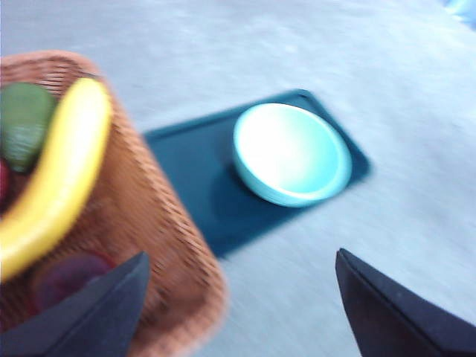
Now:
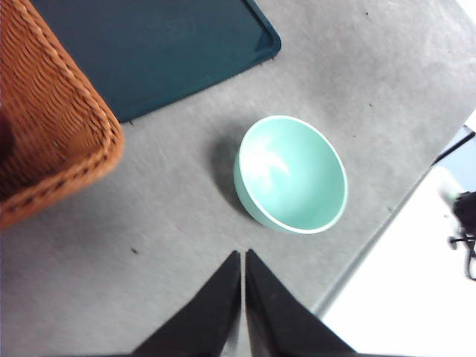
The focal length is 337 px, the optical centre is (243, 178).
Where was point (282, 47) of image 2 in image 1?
[371, 169]
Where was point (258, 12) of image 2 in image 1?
[346, 135]
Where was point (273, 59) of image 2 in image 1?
[363, 181]
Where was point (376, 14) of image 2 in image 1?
[466, 125]
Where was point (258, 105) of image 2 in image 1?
[352, 233]
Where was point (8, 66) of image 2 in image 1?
[123, 210]
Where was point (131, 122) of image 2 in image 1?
[226, 258]
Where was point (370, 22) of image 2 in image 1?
[461, 134]
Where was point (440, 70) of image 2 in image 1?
out of view
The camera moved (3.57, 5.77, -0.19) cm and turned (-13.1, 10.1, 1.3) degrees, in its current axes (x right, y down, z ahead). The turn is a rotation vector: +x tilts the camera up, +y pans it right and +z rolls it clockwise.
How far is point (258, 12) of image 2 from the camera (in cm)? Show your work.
Same point in image 1: (346, 135)
Lens distortion: small
Corrected for the turn = (346, 135) rotated by (13.1, -10.1, -1.3) degrees = (286, 54)
Shift in y = 54 - 12 = 42 px
Pixels from centre = 54 - 178 = -124 px
Depth = (focal length · move down - pixels from centre · move ahead) / shift = (337 · 5.77 - (-124) · (-0.19)) / 42 = (1944.49 - 23.56) / 42 = 1920.93 / 42 = 45.7 cm
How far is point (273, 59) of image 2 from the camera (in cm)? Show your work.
Same point in image 1: (363, 181)
Lens distortion: small
Corrected for the turn = (363, 181) rotated by (13.1, -10.1, -1.3) degrees = (300, 102)
Shift in y = 102 - 59 = 43 px
Pixels from centre = 102 - 178 = -76 px
Depth = (focal length · move down - pixels from centre · move ahead) / shift = (337 · 5.77 - (-76) · (-0.19)) / 43 = (1944.49 - 14.44) / 43 = 1930.05 / 43 = 44.9 cm
